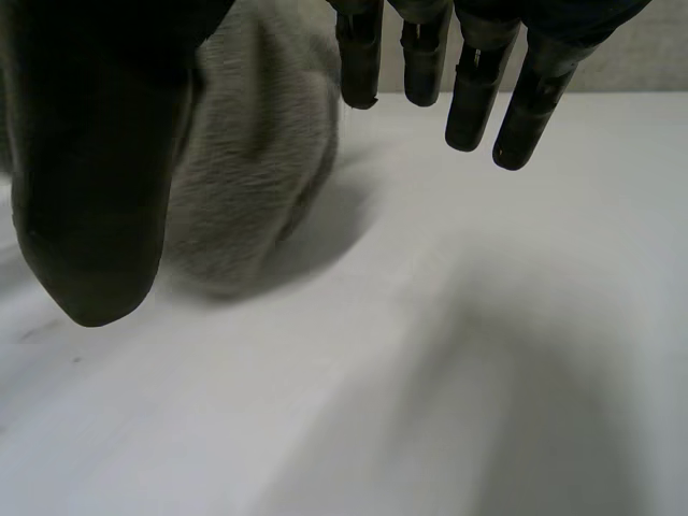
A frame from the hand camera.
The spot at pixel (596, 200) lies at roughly 36.8 cm from the camera.
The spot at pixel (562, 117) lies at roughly 54.7 cm from the camera.
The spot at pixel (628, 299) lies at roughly 27.6 cm from the camera.
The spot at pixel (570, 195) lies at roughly 38.2 cm from the camera.
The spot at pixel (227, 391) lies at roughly 27.7 cm from the camera.
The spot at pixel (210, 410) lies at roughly 26.8 cm from the camera.
